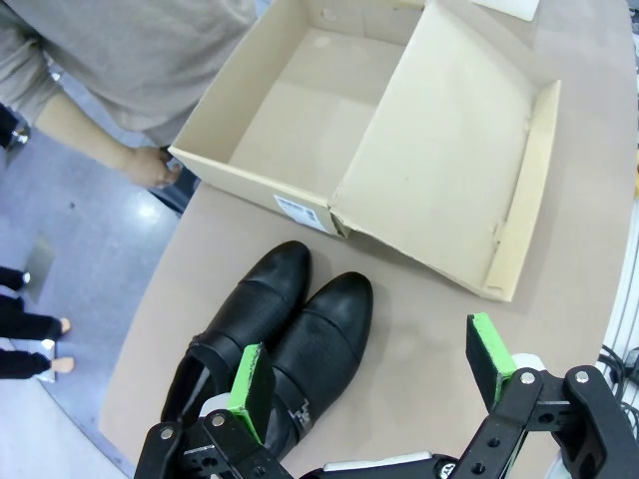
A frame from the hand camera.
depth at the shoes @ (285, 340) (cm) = 38.0
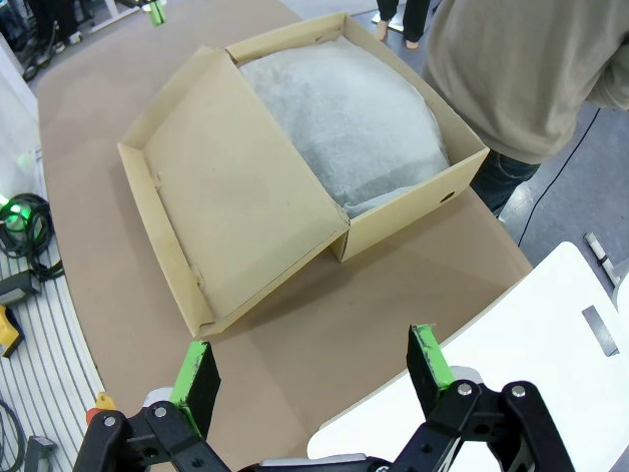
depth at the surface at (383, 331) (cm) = 41.1
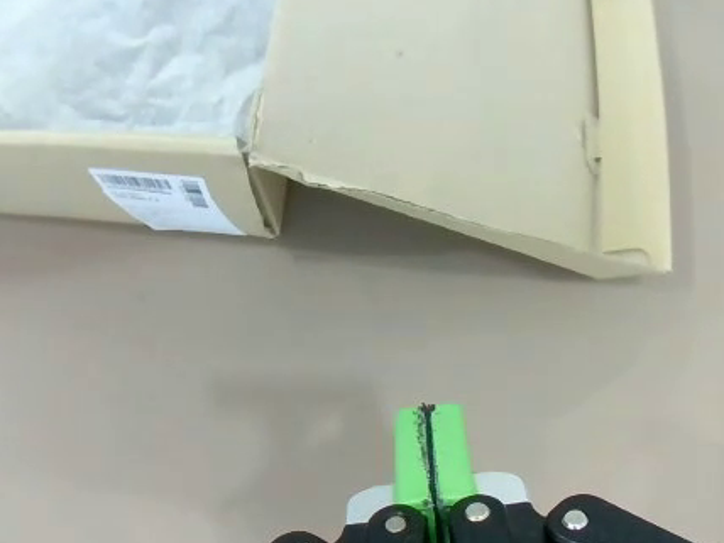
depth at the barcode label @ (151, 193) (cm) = 25.0
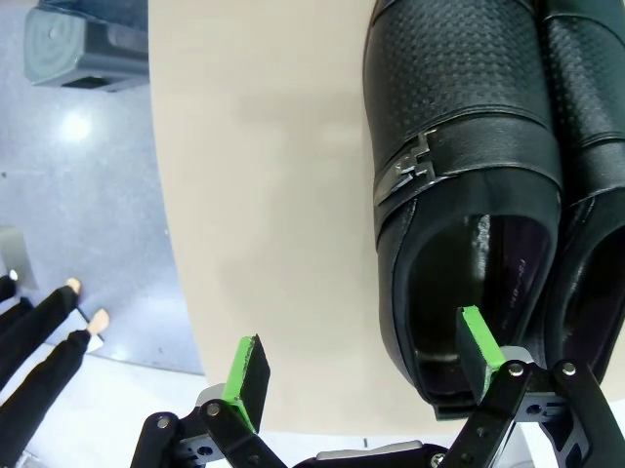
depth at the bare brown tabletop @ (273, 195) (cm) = 21.4
